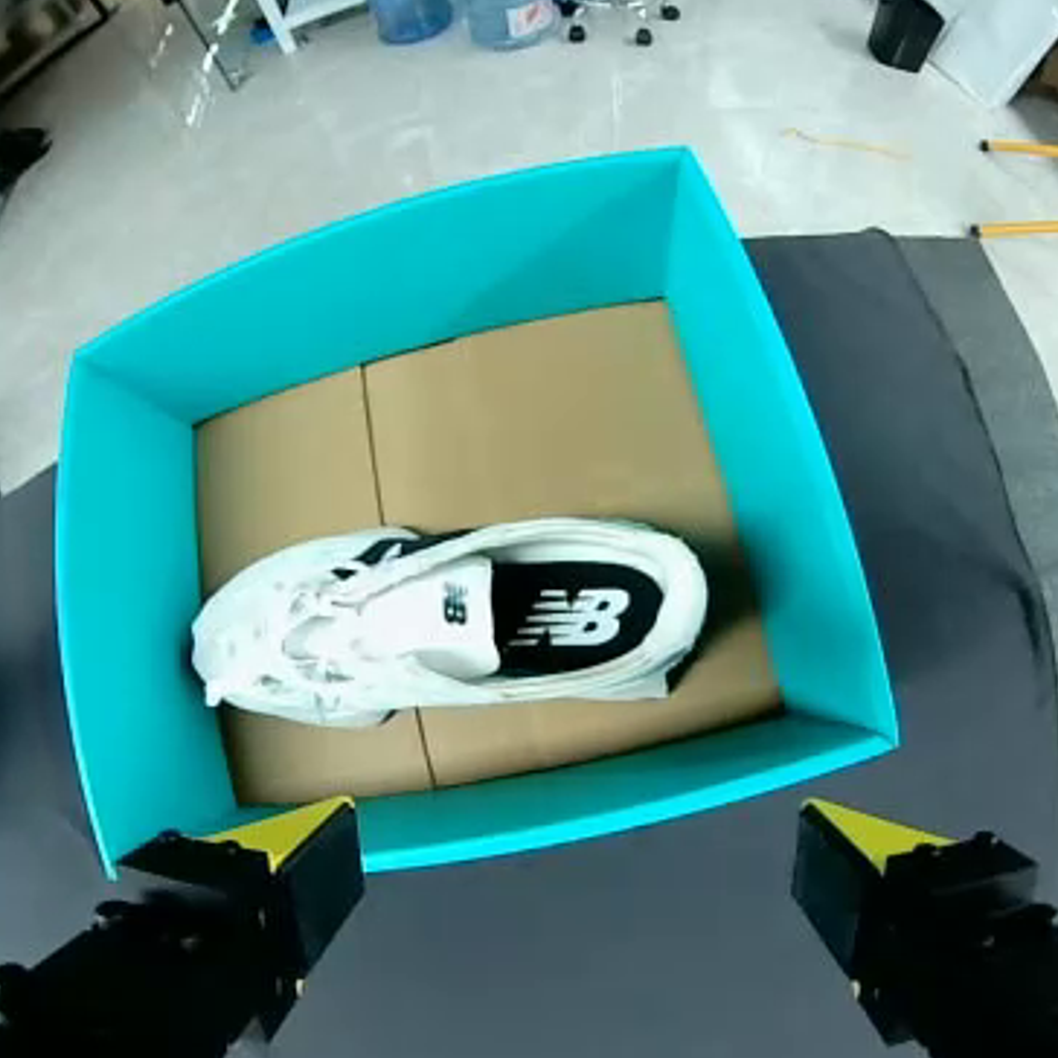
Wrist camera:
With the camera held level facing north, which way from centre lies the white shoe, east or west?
west
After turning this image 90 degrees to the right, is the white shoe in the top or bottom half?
top
